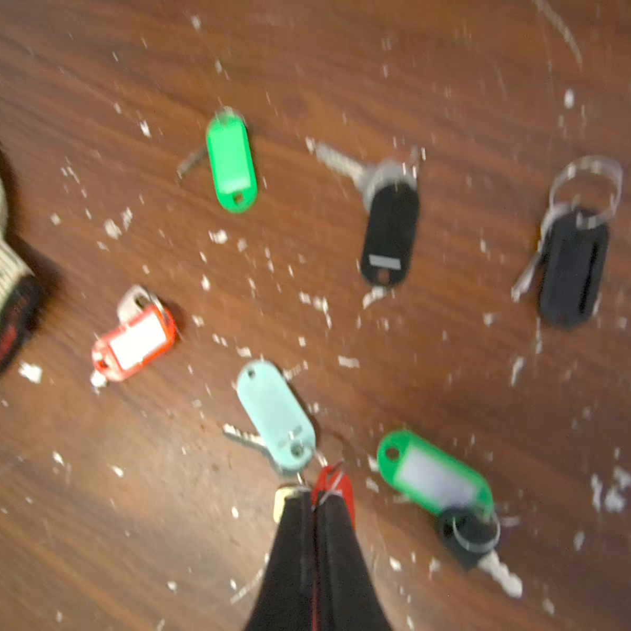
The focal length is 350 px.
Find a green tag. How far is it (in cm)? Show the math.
Pixel: (235, 182)
Endpoints: (221, 111), (241, 212)
Apparent size = √((241 − 221)² + (212 − 111)²) = 103 px
Physical size ≈ 5.5 cm
Depth = focal length × physical size ÷ apparent size = 350 × 5.5 ÷ 103 = 18.7 cm
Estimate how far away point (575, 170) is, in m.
0.165
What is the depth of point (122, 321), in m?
0.192
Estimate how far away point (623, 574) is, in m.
0.137
